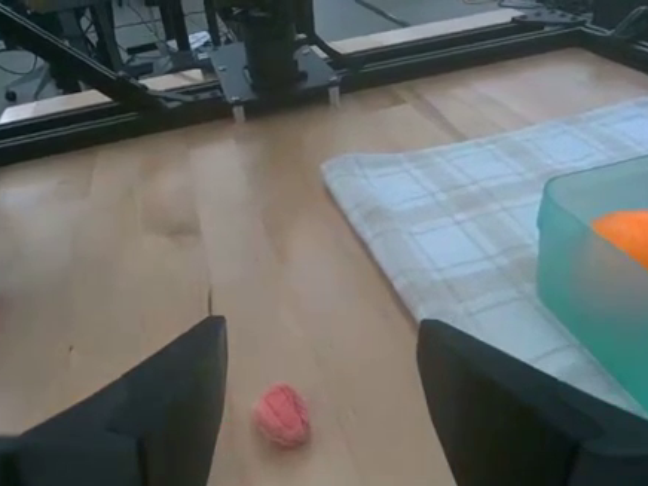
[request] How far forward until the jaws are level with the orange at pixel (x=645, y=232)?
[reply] 127 millimetres
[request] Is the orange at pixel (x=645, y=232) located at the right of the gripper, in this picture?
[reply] Yes
